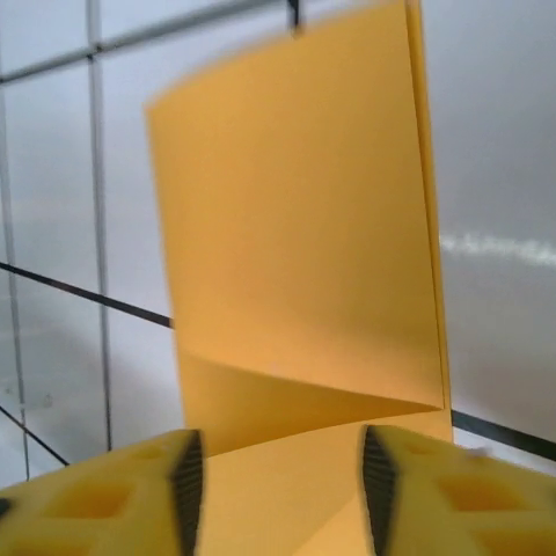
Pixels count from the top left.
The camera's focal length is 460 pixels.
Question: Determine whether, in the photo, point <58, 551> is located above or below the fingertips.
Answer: Below

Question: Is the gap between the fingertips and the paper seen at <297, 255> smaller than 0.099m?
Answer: Yep

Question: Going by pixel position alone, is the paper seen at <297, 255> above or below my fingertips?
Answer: Above

